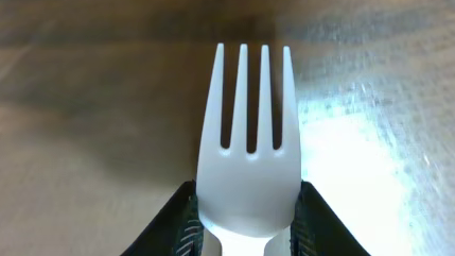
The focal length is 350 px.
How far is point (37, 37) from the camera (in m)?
0.08
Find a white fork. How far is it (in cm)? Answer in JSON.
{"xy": [247, 183], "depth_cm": 8.0}
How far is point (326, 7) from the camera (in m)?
0.08
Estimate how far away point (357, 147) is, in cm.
9.9
